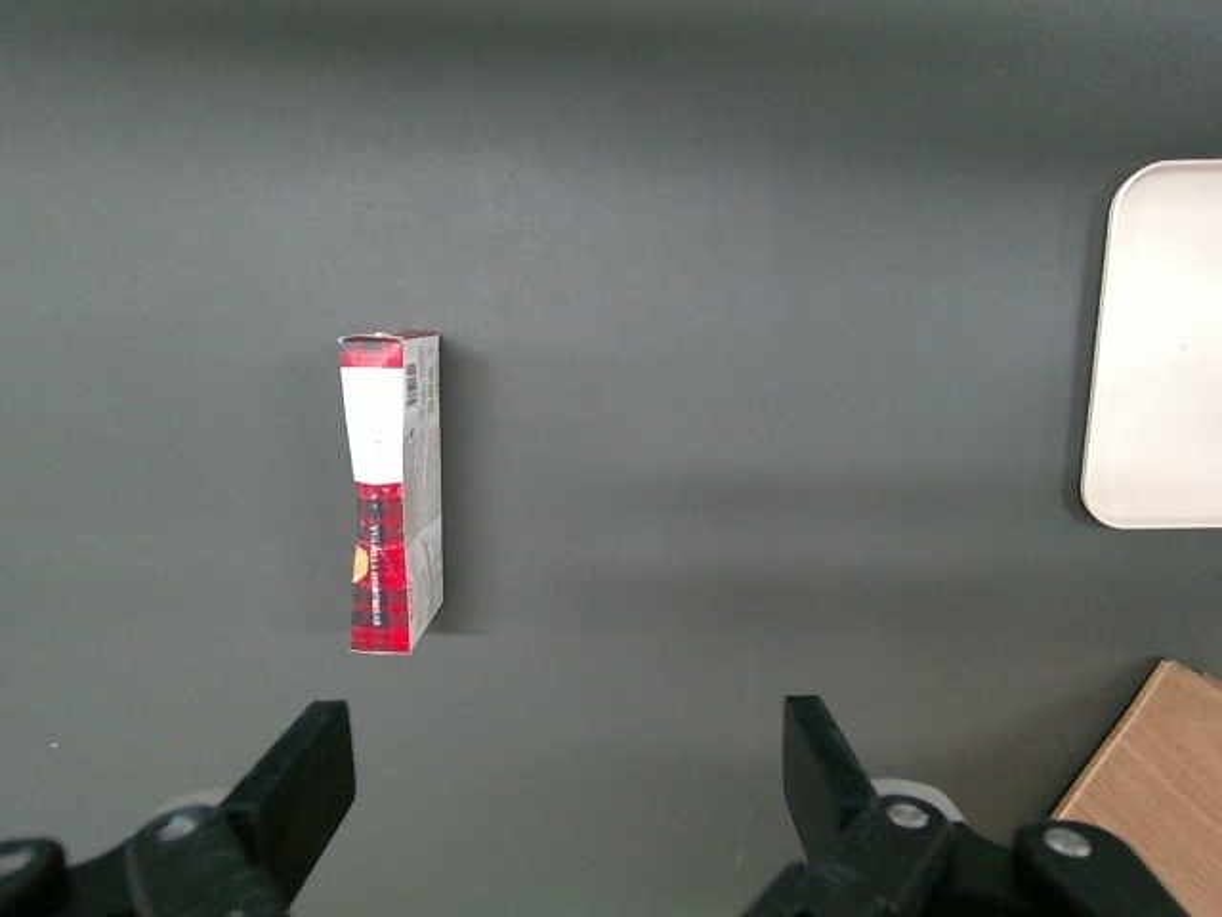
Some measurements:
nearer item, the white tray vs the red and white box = red and white box
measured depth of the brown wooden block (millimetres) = 540
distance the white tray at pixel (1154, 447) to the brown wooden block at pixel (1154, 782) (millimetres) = 245
